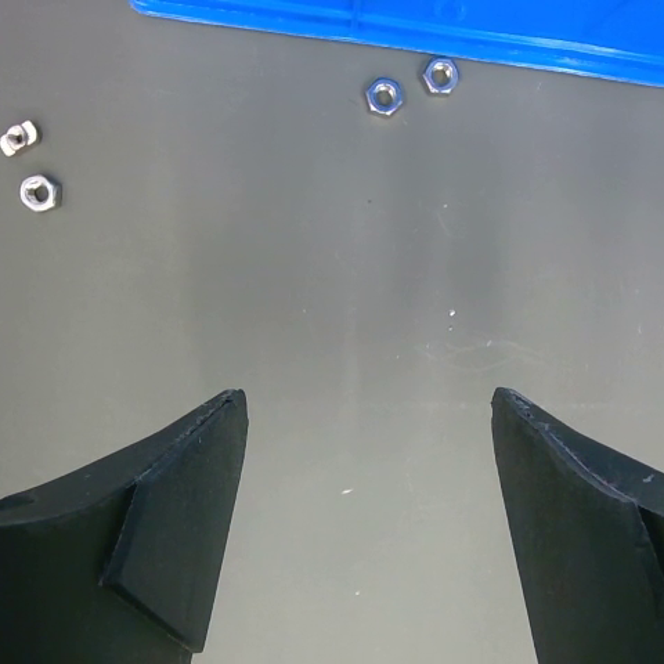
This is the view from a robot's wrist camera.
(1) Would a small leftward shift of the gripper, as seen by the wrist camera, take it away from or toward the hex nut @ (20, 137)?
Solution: toward
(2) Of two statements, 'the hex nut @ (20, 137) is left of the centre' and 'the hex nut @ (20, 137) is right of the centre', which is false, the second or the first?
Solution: the second
